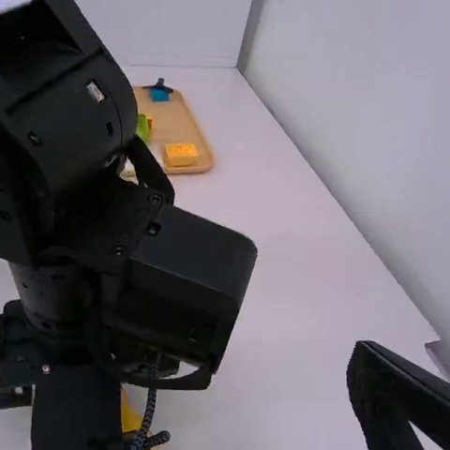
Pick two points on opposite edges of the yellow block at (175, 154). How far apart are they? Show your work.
Real size ≈ 5.3 cm
Endpoints: (164, 154), (198, 154)
Size in the image = 198 − 164 = 34 px
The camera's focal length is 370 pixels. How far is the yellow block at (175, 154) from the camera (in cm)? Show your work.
Depth = focal length × real size / size in the image = 370 × 5.3 / 34 = 57.7 cm
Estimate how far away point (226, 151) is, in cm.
63.9
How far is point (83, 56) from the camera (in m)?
0.142
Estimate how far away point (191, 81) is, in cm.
81.0
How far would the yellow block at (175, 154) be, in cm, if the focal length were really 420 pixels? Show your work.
Depth = focal length × real size / size in the image = 420 × 5.3 / 34 = 65.5 cm
